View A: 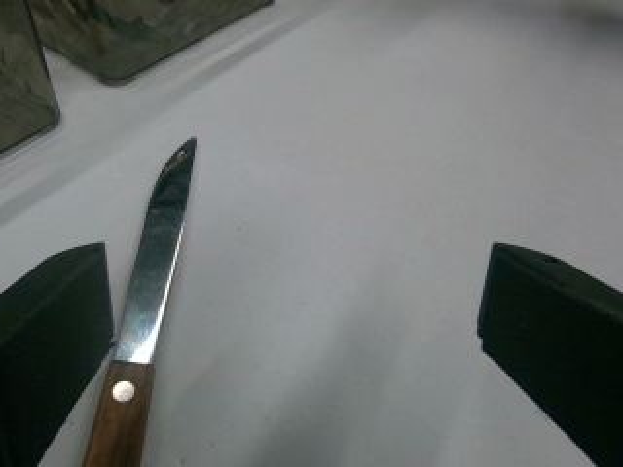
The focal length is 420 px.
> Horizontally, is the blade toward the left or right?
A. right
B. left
B.
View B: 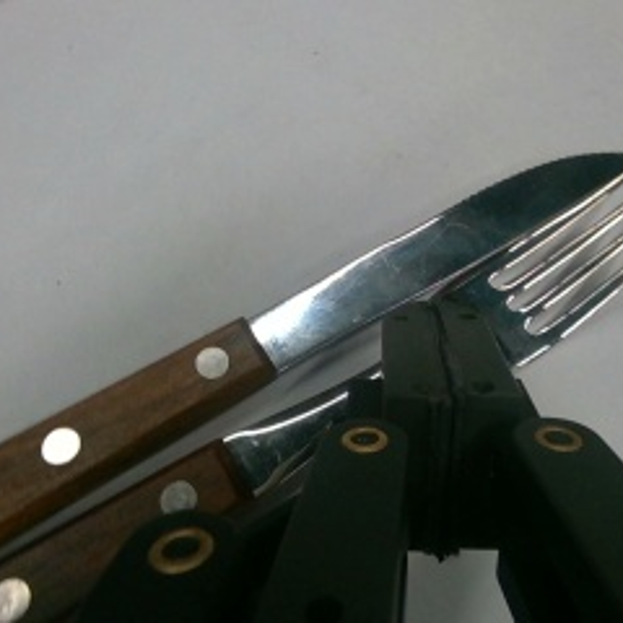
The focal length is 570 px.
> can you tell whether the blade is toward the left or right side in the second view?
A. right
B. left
A.
